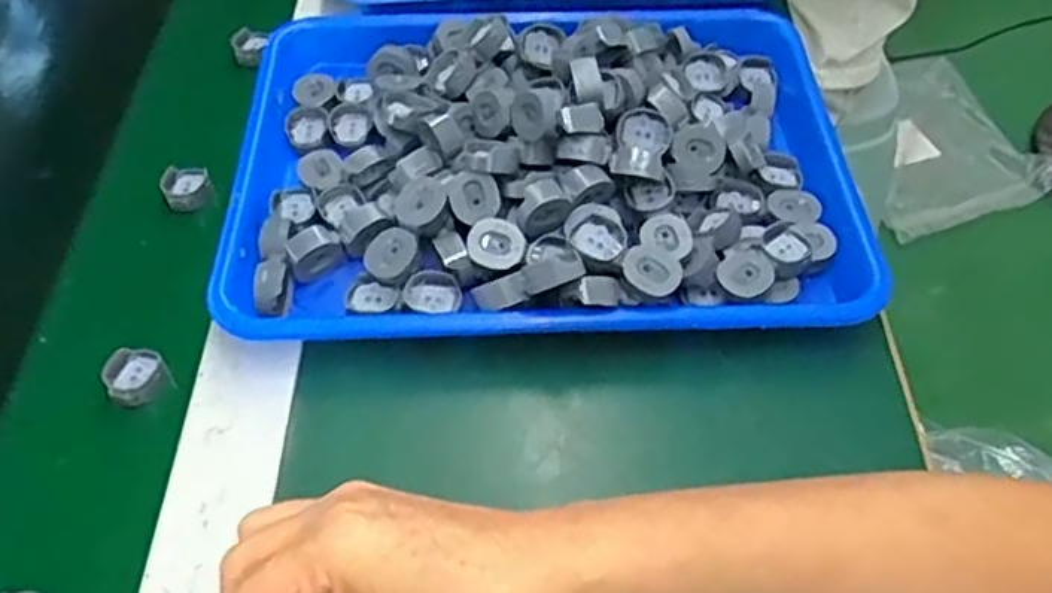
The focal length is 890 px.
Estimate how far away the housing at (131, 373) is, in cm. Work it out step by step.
Edge pixels: (100, 377), (171, 377)
Real span ≈ 3.5 cm
Span in pixels = 171 − 100 = 71 px
Distance from the camera = focal length × real span / span in pixels = 890 × 3.5 / 71 = 43.9 cm
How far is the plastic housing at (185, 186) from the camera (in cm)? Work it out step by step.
Edge pixels: (158, 186), (212, 186)
Real span ≈ 3.2 cm
Span in pixels = 212 − 158 = 54 px
Distance from the camera = focal length × real span / span in pixels = 890 × 3.2 / 54 = 52.7 cm
